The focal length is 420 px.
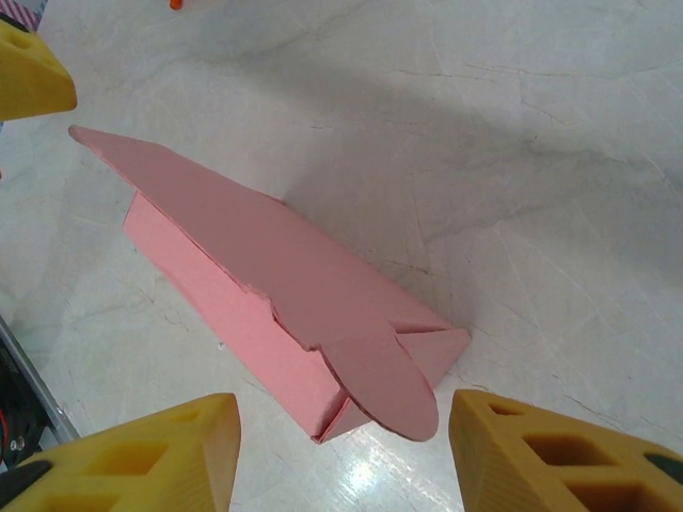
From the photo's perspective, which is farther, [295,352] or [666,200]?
[666,200]

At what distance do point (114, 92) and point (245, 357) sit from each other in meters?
0.394

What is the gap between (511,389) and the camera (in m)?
0.202

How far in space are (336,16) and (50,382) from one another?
429mm

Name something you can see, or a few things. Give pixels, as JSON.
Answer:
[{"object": "box", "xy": [235, 277]}]

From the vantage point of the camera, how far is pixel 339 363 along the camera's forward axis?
10.1 cm

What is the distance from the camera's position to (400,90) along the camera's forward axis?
25.6 cm

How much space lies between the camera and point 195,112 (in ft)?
1.166

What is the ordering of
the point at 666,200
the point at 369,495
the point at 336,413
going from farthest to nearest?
1. the point at 369,495
2. the point at 666,200
3. the point at 336,413

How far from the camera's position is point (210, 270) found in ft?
0.554

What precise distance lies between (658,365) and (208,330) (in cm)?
26.9

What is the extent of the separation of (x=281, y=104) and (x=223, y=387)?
20.9 cm

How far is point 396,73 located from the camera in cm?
25.9

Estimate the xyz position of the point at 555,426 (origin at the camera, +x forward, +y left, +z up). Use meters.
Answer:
(0.072, -0.038, -0.029)

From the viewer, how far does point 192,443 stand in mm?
69

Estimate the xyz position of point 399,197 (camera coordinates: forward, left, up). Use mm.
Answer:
(246, -37, 35)

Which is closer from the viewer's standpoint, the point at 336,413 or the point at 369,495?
the point at 336,413

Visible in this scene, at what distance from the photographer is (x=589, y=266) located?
0.630 ft
